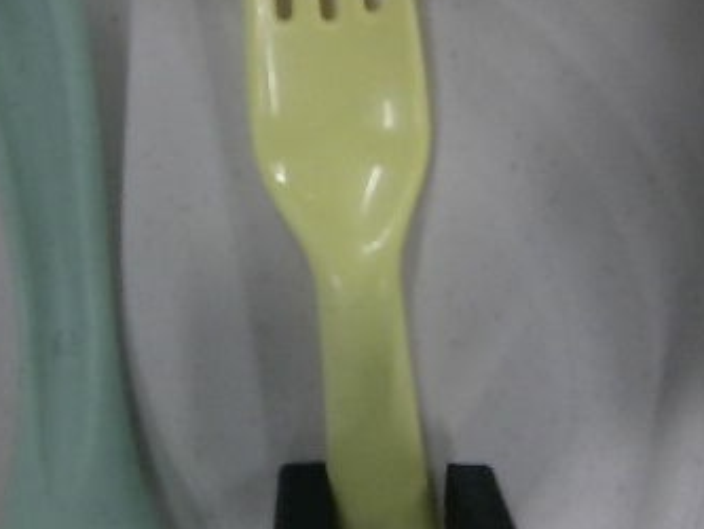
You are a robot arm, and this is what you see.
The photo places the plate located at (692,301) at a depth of 15.2cm.
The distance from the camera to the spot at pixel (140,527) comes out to 15.9cm.
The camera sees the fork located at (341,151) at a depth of 14.0cm.
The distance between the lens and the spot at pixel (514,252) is 15.2cm.
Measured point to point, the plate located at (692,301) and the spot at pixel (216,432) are 7.6cm apart.
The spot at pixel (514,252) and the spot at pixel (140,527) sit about 7.3cm from each other.
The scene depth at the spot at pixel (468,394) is 15.8cm.
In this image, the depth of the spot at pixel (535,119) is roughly 14.5cm.
